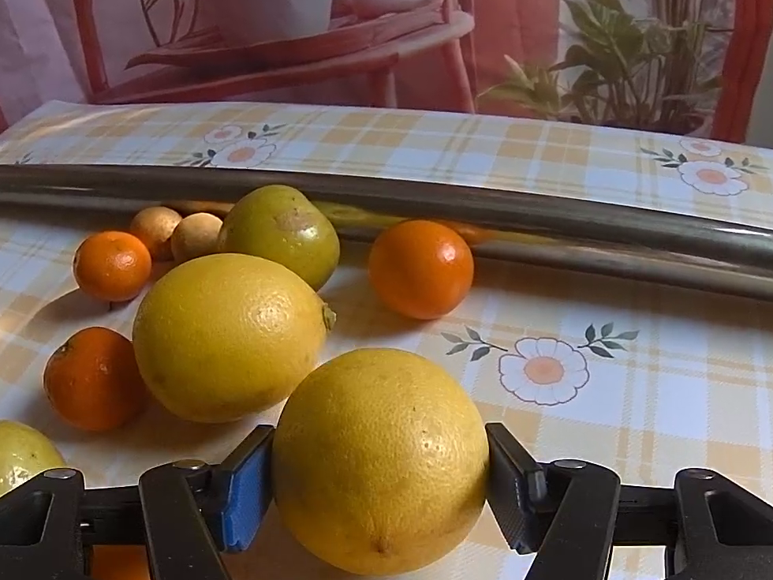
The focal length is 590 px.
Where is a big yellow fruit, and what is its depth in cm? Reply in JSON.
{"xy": [378, 450], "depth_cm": 10.8}
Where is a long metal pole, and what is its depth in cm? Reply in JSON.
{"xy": [588, 236], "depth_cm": 21.2}
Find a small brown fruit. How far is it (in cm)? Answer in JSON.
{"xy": [194, 236], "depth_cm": 24.7}
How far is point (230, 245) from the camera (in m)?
0.217
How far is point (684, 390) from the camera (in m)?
0.181
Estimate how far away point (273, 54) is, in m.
0.572
